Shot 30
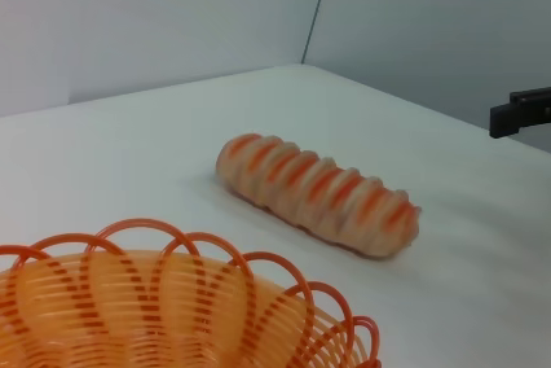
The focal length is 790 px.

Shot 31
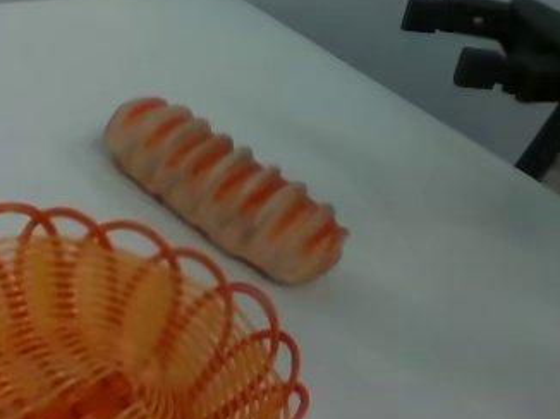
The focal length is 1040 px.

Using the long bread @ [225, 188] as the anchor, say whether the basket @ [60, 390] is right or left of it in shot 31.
left

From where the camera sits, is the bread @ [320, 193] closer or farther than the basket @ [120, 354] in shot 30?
farther

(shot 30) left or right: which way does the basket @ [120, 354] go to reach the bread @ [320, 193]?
right

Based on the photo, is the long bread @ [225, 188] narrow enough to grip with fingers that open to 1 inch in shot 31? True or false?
false

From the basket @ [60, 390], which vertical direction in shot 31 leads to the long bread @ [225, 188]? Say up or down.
up

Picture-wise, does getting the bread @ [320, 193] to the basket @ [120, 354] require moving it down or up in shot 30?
down

